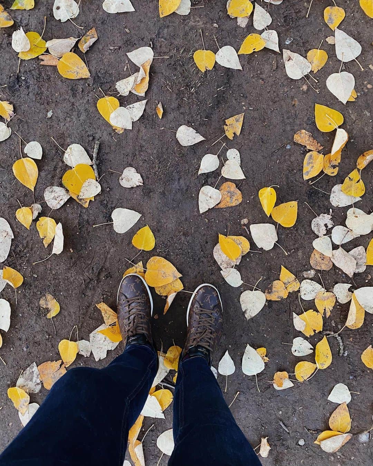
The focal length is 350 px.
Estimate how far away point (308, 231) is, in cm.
96.1
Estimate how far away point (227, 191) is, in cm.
96.4
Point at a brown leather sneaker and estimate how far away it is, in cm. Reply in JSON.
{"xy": [204, 323], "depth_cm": 95.3}
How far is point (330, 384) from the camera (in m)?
0.97
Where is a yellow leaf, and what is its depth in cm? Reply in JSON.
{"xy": [160, 272], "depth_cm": 97.8}
